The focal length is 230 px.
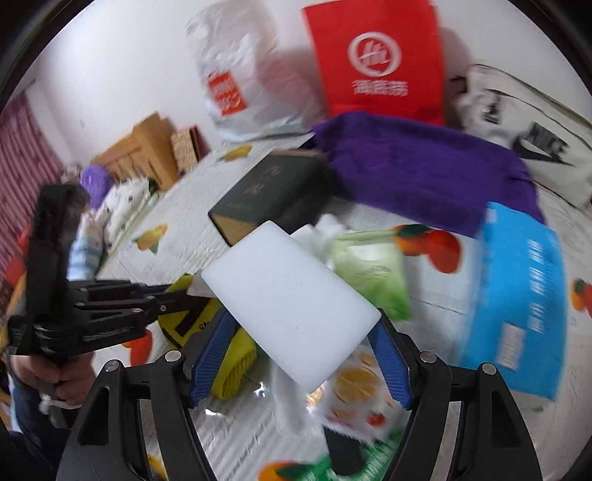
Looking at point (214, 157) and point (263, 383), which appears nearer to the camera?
point (263, 383)

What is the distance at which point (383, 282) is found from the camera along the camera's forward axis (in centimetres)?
16.0

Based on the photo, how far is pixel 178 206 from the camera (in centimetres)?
35.9

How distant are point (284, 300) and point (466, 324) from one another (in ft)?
0.497

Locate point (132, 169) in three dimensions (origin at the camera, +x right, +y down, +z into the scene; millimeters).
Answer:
(-988, -480, 1001)

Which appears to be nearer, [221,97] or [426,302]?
[426,302]

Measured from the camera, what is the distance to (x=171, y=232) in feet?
1.033

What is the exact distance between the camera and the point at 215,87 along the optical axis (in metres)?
0.342

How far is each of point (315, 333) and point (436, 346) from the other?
4.62 inches

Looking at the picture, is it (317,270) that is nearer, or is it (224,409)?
(317,270)

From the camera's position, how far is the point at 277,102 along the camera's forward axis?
0.357 m

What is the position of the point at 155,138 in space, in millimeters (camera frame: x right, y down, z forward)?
(-585, -457, 696)

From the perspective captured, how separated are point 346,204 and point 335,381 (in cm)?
19.5

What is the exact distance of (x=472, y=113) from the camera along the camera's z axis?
25.4 cm

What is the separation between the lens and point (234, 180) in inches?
14.18

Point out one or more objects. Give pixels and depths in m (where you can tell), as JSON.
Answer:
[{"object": "white foam block", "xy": [289, 307], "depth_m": 0.102}, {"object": "yellow pouch", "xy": [231, 355]}]

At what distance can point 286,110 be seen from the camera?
37.7 cm

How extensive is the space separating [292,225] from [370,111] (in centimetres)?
30.7
